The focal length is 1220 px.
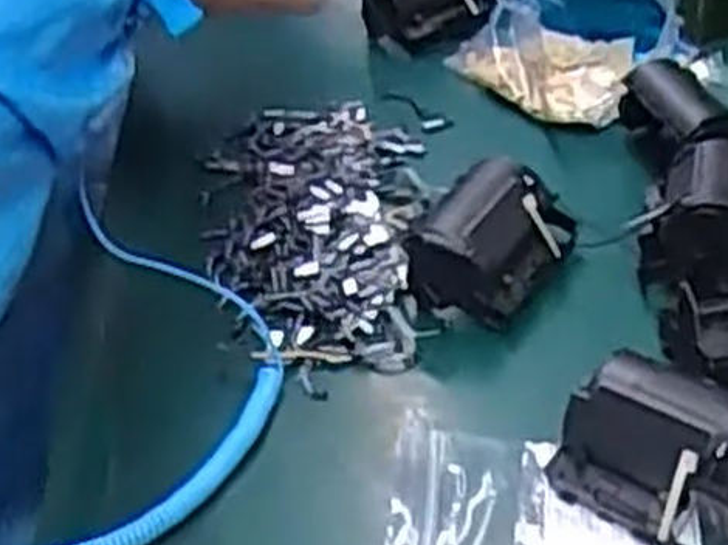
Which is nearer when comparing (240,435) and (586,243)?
(240,435)

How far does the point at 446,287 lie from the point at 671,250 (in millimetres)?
93

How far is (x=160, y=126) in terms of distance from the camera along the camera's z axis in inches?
26.19

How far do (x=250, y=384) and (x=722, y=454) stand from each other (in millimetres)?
187

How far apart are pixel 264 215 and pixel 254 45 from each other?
0.678ft

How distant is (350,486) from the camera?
41.6 centimetres

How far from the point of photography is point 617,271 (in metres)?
0.508

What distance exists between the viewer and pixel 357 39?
0.750 meters

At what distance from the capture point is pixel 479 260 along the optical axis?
47.7cm

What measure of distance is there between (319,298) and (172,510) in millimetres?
121

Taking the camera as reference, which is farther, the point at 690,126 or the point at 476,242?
the point at 690,126

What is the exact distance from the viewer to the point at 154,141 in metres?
0.654

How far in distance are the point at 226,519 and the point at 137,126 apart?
0.304 m

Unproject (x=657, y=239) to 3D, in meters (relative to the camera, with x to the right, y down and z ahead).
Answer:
(0.120, -0.014, 0.492)

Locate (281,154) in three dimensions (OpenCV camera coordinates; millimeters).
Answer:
(-41, -59, 612)

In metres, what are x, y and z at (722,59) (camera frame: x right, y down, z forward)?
(0.193, -0.115, 0.640)

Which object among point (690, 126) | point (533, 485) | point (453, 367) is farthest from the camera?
point (690, 126)

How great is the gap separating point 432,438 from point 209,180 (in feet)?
0.759

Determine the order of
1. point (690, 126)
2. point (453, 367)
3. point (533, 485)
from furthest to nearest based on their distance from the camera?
point (690, 126) > point (453, 367) > point (533, 485)

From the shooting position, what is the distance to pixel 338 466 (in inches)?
16.80

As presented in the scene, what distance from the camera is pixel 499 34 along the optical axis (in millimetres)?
670

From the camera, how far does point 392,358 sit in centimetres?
47.4
